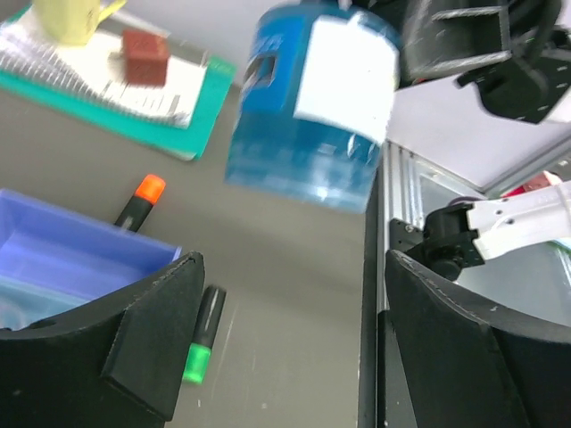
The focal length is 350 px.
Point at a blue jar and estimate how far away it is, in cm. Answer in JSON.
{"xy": [322, 79], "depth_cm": 12.1}
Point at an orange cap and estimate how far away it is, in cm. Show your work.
Pixel: (152, 187)
Opposite edges: (141, 183), (161, 193)
Span in pixels = √((161 − 141)² + (193 − 183)²) = 22 px
True span ≈ 2.7 cm
Depth = focal length × true span ÷ span in pixels = 350 × 2.7 ÷ 22 = 43.0 cm
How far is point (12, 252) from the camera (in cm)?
34.9
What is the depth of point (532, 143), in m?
0.71
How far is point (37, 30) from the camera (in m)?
0.48
